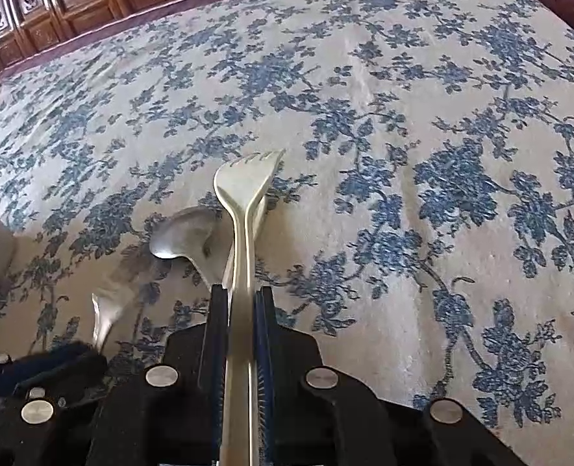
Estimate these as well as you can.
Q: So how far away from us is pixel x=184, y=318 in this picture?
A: About 19.9 centimetres
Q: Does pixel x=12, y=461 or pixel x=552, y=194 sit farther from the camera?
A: Pixel x=552, y=194
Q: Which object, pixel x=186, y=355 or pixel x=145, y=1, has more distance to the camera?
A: Pixel x=145, y=1
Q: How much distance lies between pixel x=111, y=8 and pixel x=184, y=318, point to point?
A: About 134.2 centimetres
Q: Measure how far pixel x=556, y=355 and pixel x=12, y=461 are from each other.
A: About 19.0 centimetres
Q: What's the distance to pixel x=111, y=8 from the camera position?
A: About 112.1 centimetres
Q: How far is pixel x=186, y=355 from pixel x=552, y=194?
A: About 20.9 centimetres
